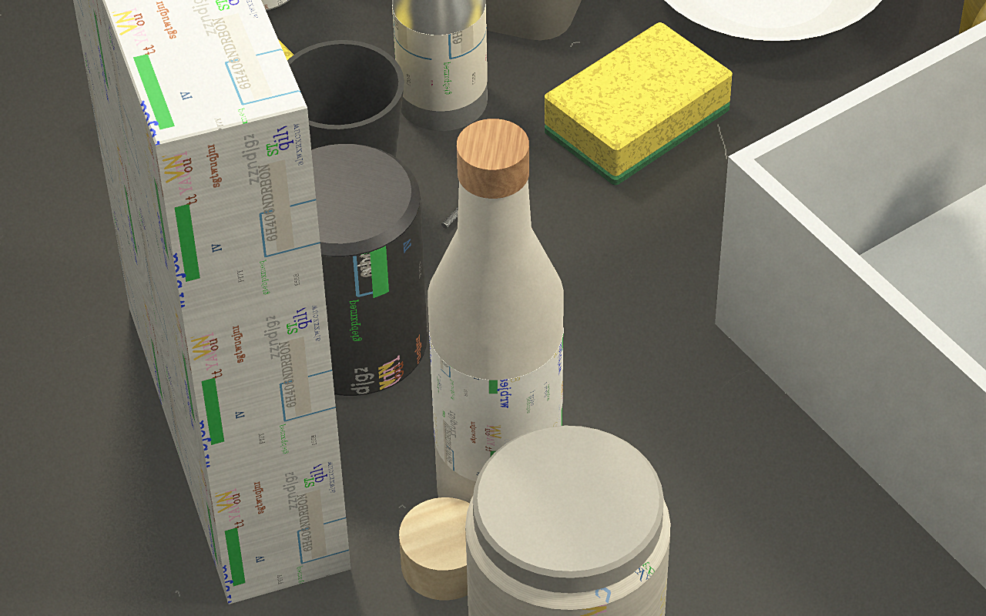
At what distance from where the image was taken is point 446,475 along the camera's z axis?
118.1 cm

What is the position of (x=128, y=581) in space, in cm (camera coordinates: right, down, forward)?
(-17.1, 12.8, 118.0)

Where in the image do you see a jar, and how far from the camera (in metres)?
(567, 529), 1.067 metres

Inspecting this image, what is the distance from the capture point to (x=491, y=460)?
109.2 centimetres

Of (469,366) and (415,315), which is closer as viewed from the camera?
(469,366)

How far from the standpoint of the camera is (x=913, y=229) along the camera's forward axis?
4.330 feet

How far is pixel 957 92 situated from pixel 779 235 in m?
0.15

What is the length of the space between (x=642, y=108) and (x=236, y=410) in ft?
1.20

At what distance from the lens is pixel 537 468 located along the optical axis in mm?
1089

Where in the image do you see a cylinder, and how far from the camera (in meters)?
[435,548], 1.161 meters

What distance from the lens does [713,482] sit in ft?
3.98

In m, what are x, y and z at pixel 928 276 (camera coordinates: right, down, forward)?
(0.224, -0.016, 1.298)

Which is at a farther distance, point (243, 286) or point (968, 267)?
point (968, 267)

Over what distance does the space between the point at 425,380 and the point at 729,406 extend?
0.498ft

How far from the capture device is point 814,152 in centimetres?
121.9

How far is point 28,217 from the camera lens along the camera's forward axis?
1.34 m

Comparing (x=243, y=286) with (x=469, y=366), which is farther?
(x=469, y=366)

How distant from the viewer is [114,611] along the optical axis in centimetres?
116.9

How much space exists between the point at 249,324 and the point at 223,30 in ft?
0.41
